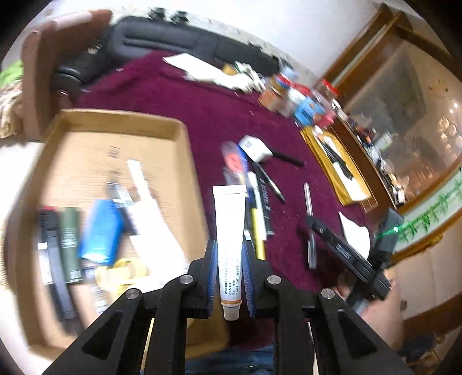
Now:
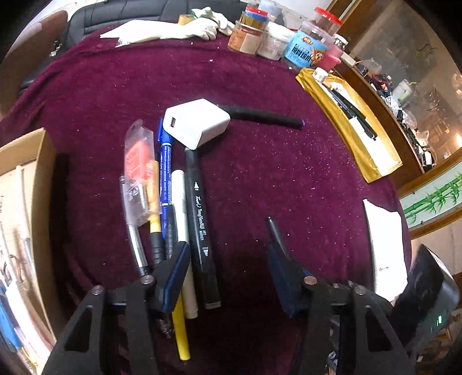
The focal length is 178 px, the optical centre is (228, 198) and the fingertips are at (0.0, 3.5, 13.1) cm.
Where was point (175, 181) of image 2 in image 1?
[252, 177]
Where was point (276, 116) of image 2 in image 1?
[290, 158]
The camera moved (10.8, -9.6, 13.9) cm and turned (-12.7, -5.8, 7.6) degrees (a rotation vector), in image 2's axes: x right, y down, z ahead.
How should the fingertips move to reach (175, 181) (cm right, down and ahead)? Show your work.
Same point in image 1: (252, 177)
Lens distortion: small
With the camera's turn undone = (252, 177) rotated by (12.7, 5.8, -7.6) degrees = (267, 130)
Shift in x = 267 - 175 = 92 px
Pixels from centre = 267 - 228 = 39 px
Depth = (focal length * move right - pixels from centre * move ahead) / shift = (178 * 10.8 - 39 * 13.9) / 92 = (1922.4 - 542.1) / 92 = 1380.3 / 92 = 15.0 cm
Right of the camera ~ -4.6 cm
Down from the camera ~ -1.6 cm
Offset = (right, down, depth) - fingertips = (-4.6, -1.6, 15.0) - (0.0, 3.5, 13.1) = (-4.6, -5.1, 1.9) cm
Would closing now pinch that exact spot? no
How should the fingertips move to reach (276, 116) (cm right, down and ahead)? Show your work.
Same point in image 1: (290, 158)
Lens distortion: too large to triangulate
Estimated depth ~ 23.4 cm
Right of the camera ~ 7.0 cm
Down from the camera ~ -12.1 cm
Offset = (right, down, depth) - fingertips = (7.0, -12.1, 23.4) - (0.0, 3.5, 13.1) = (7.0, -15.6, 10.3) cm
Would closing now pinch that exact spot? no
